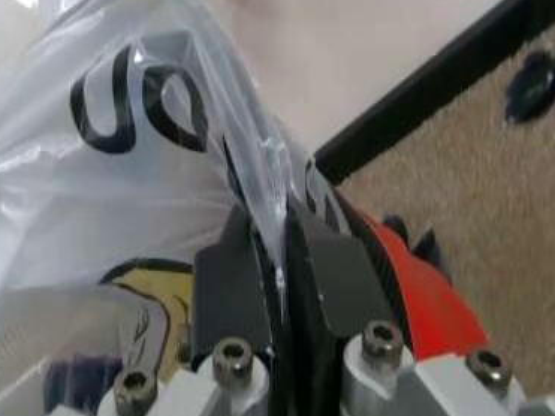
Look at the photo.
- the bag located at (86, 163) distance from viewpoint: 15 cm.
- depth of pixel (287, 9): 46 cm.
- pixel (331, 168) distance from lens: 59 cm.
